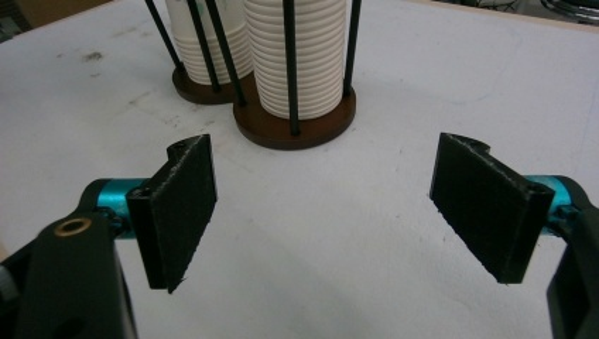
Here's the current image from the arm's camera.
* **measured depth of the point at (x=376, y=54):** 0.33 meters
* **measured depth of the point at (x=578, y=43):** 0.31 meters
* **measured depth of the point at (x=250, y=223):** 0.20 meters
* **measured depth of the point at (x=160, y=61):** 0.36 meters
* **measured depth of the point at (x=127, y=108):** 0.30 meters
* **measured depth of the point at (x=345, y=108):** 0.25 meters
